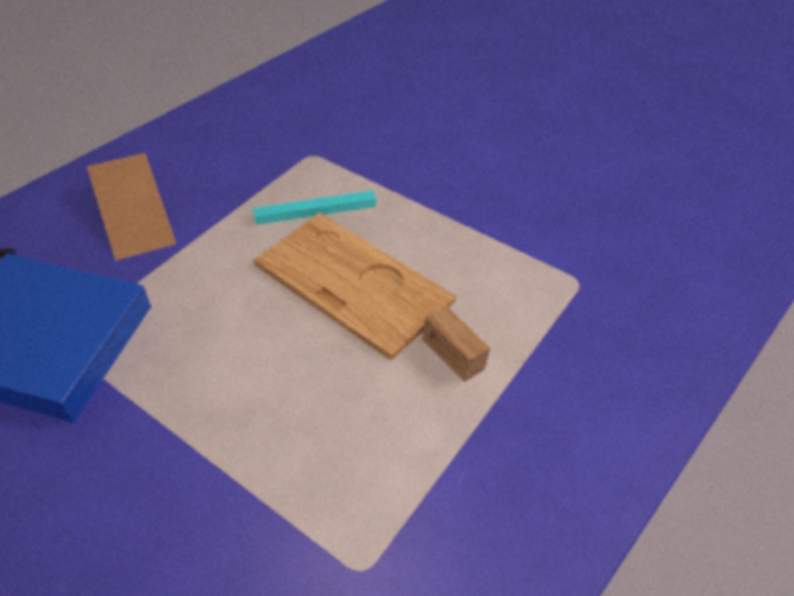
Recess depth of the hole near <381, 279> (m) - 0.007 m
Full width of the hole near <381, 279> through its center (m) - 0.047 m
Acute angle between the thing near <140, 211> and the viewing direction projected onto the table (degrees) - 29°
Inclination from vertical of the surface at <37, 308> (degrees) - 90°
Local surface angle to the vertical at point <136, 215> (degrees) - 72°
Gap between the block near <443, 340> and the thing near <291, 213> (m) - 0.195 m
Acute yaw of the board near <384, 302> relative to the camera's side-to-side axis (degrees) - 40°
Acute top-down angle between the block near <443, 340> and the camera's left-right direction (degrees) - 53°
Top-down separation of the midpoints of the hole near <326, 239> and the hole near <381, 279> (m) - 0.084 m
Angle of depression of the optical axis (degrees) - 48°
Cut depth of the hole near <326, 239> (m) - 0.003 m
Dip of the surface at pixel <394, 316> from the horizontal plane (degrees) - 0°
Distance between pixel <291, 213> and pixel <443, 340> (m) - 0.253 m
